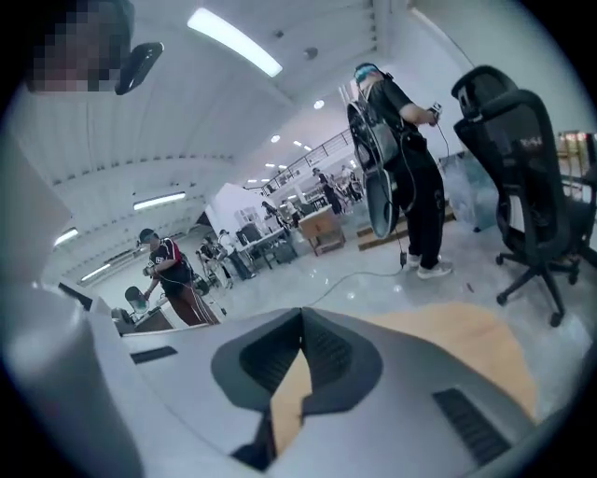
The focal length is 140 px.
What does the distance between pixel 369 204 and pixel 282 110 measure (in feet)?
8.345

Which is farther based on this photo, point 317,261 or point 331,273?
point 317,261

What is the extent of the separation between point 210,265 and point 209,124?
3232mm

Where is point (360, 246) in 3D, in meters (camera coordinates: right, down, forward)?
(0.831, 0.068, 1.912)

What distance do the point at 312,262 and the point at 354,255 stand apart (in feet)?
2.590

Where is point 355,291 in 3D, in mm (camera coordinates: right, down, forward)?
(522, 489, 1274)

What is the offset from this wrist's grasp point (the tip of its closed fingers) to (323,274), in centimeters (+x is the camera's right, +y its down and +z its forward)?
(30.5, 40.5, 181.7)

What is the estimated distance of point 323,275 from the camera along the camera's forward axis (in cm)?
186.8

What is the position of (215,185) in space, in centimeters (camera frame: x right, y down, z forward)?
(-240.7, -155.1, 340.4)

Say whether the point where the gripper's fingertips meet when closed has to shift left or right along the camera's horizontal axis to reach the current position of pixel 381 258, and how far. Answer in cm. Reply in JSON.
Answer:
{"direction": "right", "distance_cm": 94.3}

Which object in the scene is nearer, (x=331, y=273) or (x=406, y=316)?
(x=406, y=316)

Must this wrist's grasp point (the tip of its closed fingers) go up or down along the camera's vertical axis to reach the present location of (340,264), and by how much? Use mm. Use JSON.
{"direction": "down", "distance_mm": 274}

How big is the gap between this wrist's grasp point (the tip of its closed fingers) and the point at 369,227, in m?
2.233

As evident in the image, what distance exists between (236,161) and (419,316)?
12.563 feet

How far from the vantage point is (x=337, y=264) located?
6.408ft

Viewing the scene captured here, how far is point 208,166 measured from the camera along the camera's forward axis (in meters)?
2.366

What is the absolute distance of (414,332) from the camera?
0.288 m

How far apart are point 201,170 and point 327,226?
9.644ft

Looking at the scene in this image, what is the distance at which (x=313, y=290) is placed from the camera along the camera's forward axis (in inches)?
65.16

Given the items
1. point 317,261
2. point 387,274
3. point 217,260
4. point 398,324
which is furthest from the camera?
point 217,260

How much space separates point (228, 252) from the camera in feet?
10.853

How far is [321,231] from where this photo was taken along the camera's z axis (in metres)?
2.456

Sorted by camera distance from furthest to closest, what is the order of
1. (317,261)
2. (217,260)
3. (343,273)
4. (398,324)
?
(217,260), (317,261), (343,273), (398,324)

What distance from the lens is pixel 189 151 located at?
1852 millimetres

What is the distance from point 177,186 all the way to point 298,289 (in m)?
3.395

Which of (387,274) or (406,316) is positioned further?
(387,274)

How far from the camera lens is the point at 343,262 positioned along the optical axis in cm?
190.9
